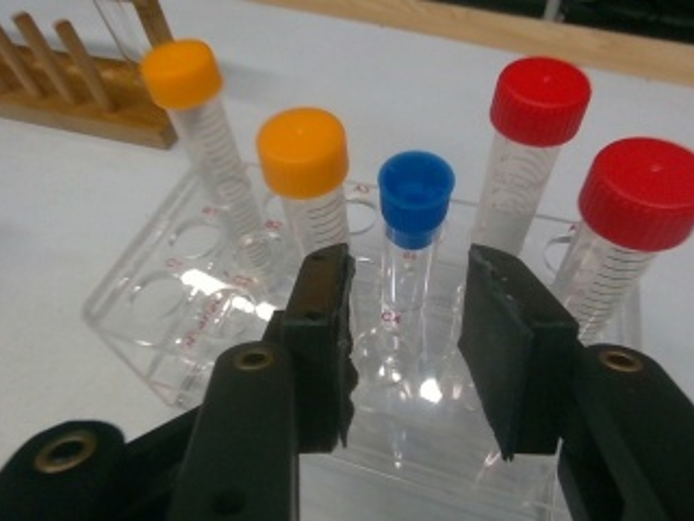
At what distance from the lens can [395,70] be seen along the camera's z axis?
34.0 centimetres

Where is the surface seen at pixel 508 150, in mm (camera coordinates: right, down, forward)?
(39, -26, 112)

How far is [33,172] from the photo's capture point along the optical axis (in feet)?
0.98

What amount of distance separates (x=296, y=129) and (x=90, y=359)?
0.17m

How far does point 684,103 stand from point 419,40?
189 mm

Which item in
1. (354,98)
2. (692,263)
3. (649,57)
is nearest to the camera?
(692,263)

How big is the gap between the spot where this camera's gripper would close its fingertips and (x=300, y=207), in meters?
0.03

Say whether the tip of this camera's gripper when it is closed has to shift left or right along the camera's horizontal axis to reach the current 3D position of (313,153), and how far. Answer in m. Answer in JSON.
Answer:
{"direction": "left", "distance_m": 0.020}

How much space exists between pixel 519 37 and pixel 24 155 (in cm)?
38.4

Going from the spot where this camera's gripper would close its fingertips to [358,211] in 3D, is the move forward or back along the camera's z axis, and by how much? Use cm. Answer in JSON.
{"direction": "forward", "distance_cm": 13.8}

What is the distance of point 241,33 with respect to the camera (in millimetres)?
390

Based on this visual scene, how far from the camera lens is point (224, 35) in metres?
0.39

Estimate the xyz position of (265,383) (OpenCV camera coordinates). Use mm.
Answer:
(-11, 17, 65)

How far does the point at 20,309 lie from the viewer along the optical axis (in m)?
0.23

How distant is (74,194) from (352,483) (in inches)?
9.11

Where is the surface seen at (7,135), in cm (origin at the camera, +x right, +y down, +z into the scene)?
(-23.1, -8.5, 32.6)

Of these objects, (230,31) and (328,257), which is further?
(230,31)

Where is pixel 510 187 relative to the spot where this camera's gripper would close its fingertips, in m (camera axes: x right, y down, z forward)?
(0.030, -0.025, 0.010)

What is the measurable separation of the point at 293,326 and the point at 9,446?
0.612 ft

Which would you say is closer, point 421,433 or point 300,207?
point 300,207

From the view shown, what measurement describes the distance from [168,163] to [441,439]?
0.747 ft

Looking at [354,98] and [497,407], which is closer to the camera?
[497,407]

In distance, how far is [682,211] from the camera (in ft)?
0.26

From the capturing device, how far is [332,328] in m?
0.07

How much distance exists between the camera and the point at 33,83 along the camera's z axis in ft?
1.03

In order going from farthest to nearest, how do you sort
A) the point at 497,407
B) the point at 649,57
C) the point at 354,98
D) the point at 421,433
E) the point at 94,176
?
the point at 649,57 > the point at 354,98 > the point at 94,176 > the point at 421,433 > the point at 497,407

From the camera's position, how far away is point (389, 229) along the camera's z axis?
105mm
